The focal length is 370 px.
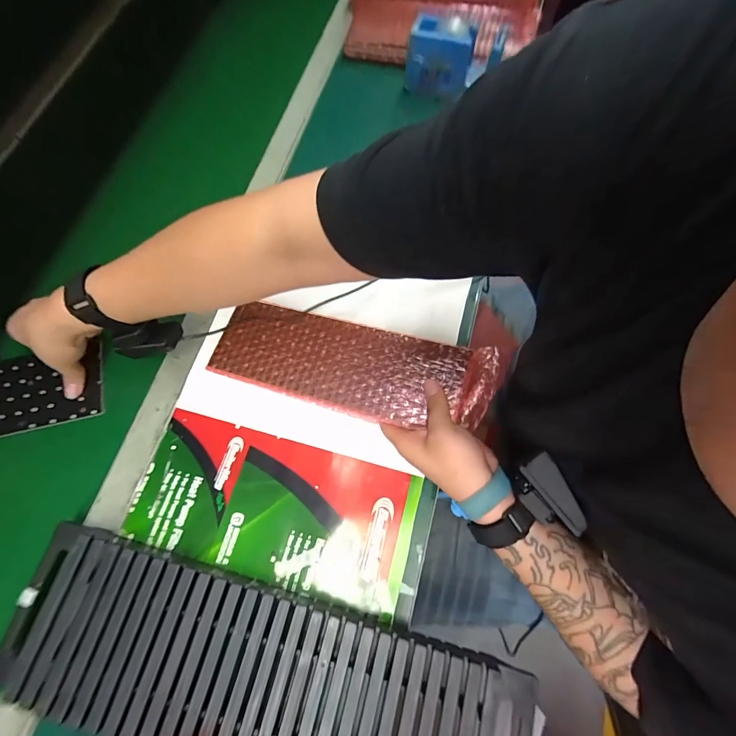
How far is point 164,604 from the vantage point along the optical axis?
33.1 centimetres

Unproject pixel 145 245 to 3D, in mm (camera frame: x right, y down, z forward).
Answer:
(-186, -102, 307)

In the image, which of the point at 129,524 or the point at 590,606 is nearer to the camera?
the point at 590,606

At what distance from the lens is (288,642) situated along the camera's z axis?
323 millimetres

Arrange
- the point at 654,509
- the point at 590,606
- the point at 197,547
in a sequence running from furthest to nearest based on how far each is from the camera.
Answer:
the point at 197,547, the point at 590,606, the point at 654,509

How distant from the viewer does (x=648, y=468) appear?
0.206m

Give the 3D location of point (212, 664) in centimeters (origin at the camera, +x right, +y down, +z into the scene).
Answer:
(-13.4, 25.5, 31.5)

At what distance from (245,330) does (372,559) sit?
28.1 centimetres

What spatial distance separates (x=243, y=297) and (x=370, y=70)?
504 millimetres

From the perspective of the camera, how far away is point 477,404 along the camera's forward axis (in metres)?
0.372

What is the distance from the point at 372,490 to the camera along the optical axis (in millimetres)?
384

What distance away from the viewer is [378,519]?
0.373 m

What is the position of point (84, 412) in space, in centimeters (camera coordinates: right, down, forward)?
(-33.1, 5.1, 42.8)

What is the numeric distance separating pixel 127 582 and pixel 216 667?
0.365ft

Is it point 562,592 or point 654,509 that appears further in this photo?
point 562,592

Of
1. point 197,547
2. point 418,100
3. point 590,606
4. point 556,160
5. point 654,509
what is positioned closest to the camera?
point 556,160

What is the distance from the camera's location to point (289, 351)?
409 millimetres

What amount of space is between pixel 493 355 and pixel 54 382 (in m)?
0.509

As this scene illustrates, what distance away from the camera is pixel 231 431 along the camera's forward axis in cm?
40.5

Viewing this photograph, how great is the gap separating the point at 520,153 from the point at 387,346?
0.767 feet

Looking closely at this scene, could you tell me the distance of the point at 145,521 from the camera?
37.9cm

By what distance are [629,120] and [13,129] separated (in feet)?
2.884

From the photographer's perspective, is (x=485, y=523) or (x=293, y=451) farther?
(x=293, y=451)
